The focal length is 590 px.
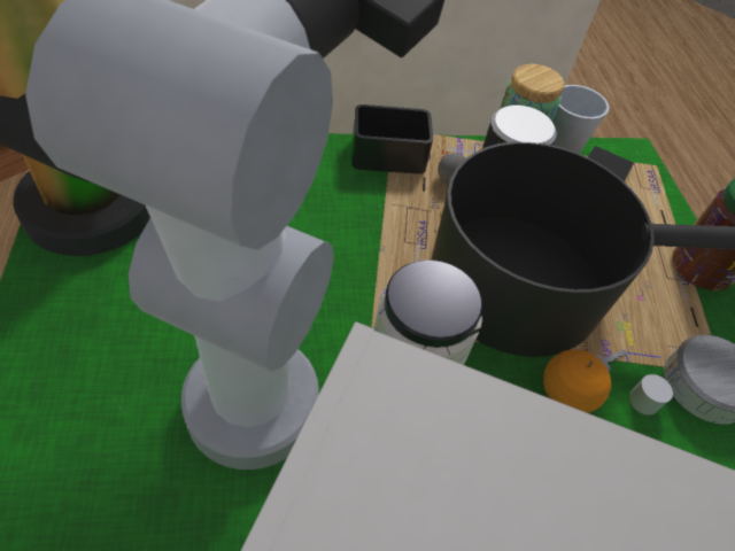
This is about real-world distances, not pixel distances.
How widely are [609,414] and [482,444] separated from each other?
0.400m

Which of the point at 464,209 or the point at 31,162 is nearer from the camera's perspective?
the point at 31,162

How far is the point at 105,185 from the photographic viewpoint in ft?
0.850

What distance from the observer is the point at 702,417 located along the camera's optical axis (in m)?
0.563

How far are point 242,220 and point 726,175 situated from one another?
198.2cm

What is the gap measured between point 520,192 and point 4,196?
1.357 m

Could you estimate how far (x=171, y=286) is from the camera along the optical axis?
0.346 meters

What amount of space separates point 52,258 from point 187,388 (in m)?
0.238

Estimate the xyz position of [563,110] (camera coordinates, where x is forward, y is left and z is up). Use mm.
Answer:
(728, -243, 204)

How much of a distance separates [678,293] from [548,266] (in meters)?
0.151

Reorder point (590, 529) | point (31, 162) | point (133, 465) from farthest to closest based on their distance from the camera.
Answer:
point (31, 162), point (133, 465), point (590, 529)

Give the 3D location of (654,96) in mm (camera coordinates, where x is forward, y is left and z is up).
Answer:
(2051, -1001, 624)

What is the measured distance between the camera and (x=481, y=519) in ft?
0.665

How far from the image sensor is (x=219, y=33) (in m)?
0.232

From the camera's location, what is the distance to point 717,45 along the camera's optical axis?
2325 millimetres

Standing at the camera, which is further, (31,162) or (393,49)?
(31,162)

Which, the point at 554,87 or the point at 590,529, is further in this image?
the point at 554,87

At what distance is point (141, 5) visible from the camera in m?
0.239

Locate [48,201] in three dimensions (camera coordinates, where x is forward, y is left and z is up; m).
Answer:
(0.602, 0.327, 0.076)

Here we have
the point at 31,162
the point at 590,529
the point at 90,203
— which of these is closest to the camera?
the point at 590,529

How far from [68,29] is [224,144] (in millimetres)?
83

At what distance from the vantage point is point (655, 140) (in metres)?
1.894

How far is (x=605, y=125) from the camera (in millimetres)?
1918
